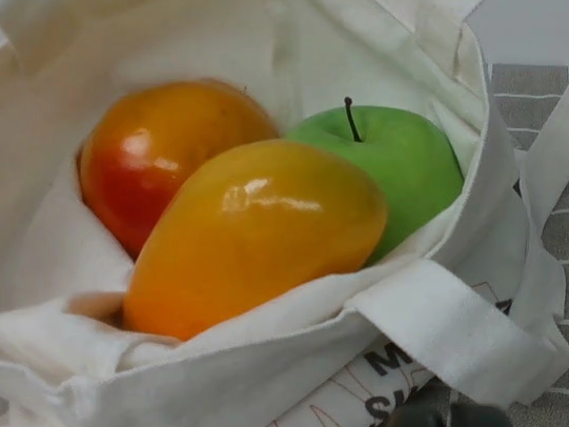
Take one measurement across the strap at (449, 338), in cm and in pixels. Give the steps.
True size ~ 2.4 cm
Endpoints: (429, 368), (480, 296)
Size in pixels = sqrt((480 - 429)**2 + (368 - 296)**2) = 88 px
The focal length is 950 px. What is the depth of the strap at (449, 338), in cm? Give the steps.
Depth = focal length * true size / size in pixels = 950 * 2.4 / 88 = 25.9 cm
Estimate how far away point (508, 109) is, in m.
0.540
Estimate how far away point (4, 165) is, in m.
0.373
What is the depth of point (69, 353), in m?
0.282
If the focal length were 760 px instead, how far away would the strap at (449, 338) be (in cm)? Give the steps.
Depth = focal length * true size / size in pixels = 760 * 2.4 / 88 = 20.7 cm
